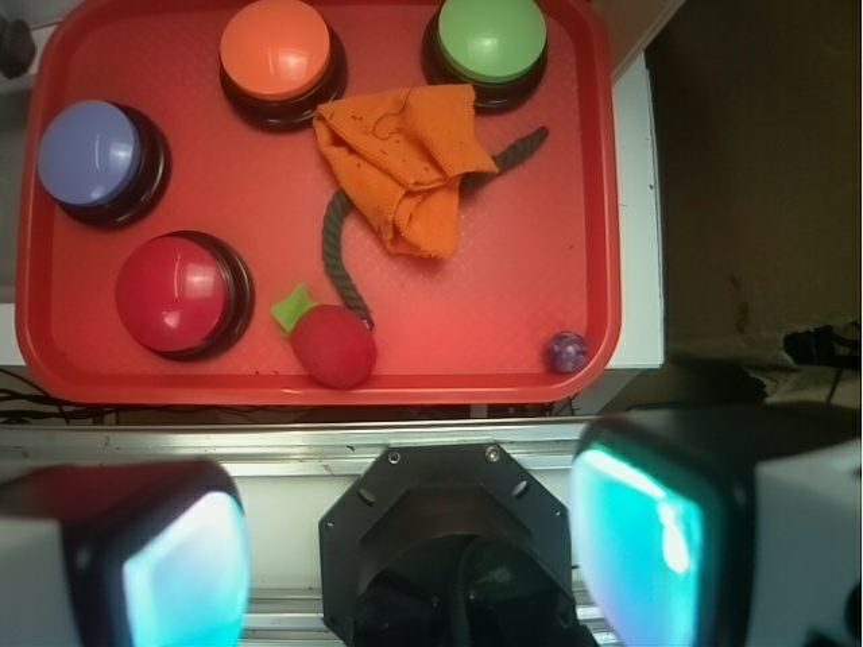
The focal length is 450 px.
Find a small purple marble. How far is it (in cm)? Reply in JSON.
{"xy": [567, 351], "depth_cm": 28.6}
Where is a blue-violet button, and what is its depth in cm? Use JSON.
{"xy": [95, 154], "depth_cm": 27.6}
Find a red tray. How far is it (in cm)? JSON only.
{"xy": [54, 351], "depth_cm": 30.2}
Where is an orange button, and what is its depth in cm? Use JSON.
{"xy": [277, 55], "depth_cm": 27.4}
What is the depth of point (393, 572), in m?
0.200
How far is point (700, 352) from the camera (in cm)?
33.4
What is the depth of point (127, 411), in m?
0.303
